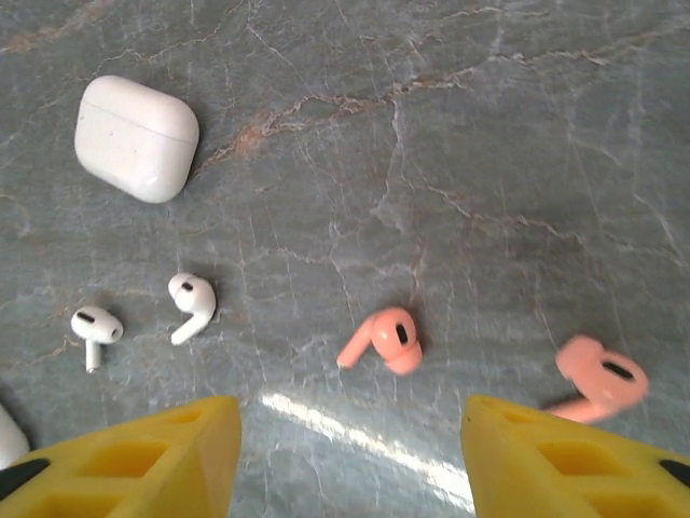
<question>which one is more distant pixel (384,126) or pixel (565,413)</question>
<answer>pixel (384,126)</answer>
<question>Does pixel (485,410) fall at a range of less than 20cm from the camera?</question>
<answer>yes</answer>
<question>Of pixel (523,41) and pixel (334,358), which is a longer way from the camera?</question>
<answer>pixel (334,358)</answer>
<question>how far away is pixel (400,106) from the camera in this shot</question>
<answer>about 14cm</answer>
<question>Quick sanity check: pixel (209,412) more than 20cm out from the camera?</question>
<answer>no</answer>
